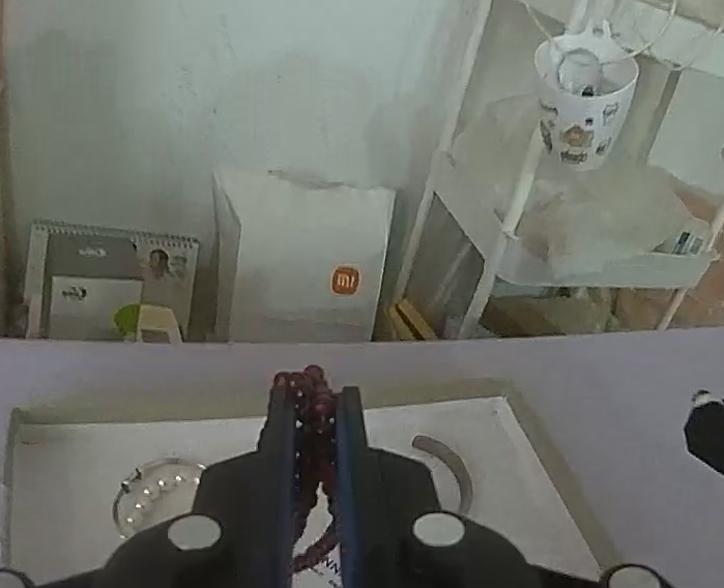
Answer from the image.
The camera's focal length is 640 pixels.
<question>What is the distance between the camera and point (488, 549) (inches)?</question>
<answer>The camera is 3.0 inches from point (488, 549).</answer>
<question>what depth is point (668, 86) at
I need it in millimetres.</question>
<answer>Point (668, 86) sits about 871 millimetres away.</answer>
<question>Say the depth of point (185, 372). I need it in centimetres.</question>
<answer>Somewhere near 36.5 centimetres.</answer>
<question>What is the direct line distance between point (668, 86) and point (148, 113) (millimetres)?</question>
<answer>They're about 767 millimetres apart.</answer>
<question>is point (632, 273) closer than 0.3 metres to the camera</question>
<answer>Nope</answer>
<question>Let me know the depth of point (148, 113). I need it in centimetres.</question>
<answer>Point (148, 113) sits about 75.3 centimetres away.</answer>
